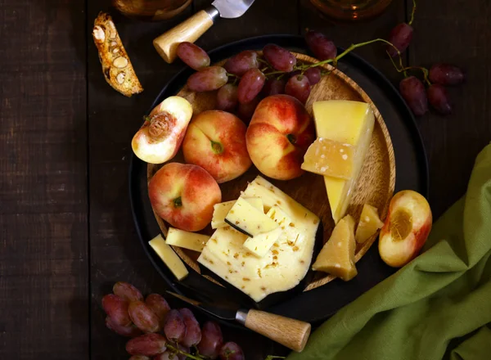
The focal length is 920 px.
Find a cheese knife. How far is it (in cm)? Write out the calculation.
Pixel: (260, 322)
Endpoints: (167, 291), (308, 339)
Size in pixels = sqrt((308 - 167)**2 + (339 - 291)**2) = 149 px
Actual size ~ 12.8 cm
Distance = focal length * actual size / size in pixels = 920 * 12.8 / 149 = 79.0 cm
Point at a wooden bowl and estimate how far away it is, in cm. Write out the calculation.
Pixel: (314, 183)
Endpoints: (147, 178), (393, 156)
Size in pixels = sqrt((393 - 147)**2 + (178 - 156)**2) = 247 px
Actual size ~ 22.5 cm
Distance = focal length * actual size / size in pixels = 920 * 22.5 / 247 = 83.8 cm
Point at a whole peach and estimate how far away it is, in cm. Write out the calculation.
Pixel: (280, 137)
Endpoints: (277, 178), (282, 95)
Size in pixels = sqrt((282 - 277)**2 + (178 - 95)**2) = 83 px
Actual size ~ 7.3 cm
Distance = focal length * actual size / size in pixels = 920 * 7.3 / 83 = 80.9 cm
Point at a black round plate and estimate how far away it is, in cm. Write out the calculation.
Pixel: (367, 263)
Endpoints: (166, 281), (409, 111)
Size in pixels = sqrt((409 - 166)**2 + (281 - 111)**2) = 297 px
Actual size ~ 27.3 cm
Distance = focal length * actual size / size in pixels = 920 * 27.3 / 297 = 84.6 cm
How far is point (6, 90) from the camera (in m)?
0.90
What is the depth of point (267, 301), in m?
0.81
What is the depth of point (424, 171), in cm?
84.2
